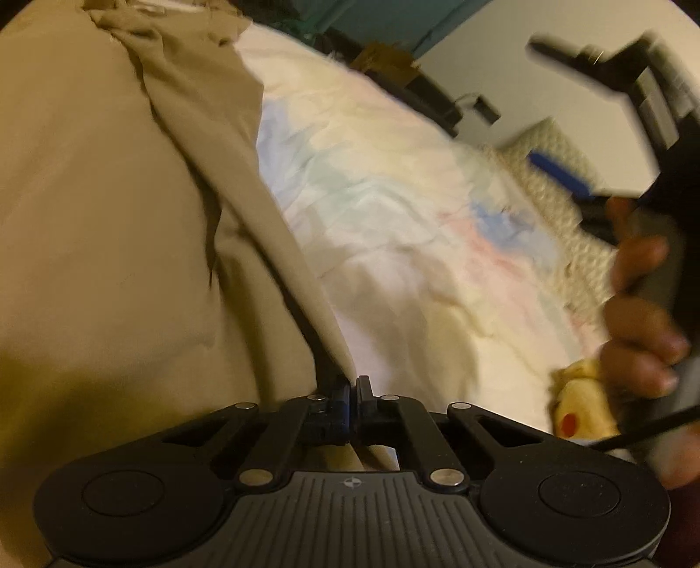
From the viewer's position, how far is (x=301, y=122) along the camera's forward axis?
1.108ft

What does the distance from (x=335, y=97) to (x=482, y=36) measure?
70.69 inches

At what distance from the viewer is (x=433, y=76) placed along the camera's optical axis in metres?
1.638

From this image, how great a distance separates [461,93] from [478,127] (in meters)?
0.257

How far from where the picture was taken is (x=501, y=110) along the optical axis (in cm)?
144.6

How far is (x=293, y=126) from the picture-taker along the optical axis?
1.057 ft

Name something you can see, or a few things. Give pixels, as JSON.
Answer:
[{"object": "yellow plush toy", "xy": [577, 410]}, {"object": "tan T-shirt", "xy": [110, 218]}]

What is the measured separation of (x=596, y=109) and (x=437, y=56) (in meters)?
1.032

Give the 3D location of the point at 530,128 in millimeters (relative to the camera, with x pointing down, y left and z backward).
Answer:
(-935, -914, -1382)

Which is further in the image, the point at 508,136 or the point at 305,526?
the point at 508,136

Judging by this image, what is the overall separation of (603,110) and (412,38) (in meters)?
1.223

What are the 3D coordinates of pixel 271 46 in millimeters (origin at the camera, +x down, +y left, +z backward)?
(-419, 141, -394)

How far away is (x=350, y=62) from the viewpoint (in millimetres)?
1421

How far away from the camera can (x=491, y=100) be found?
1.462 meters

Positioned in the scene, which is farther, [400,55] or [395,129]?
[400,55]

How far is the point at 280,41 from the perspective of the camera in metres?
0.435

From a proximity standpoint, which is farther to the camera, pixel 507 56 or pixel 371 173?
pixel 507 56

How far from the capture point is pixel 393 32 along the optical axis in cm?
146.7
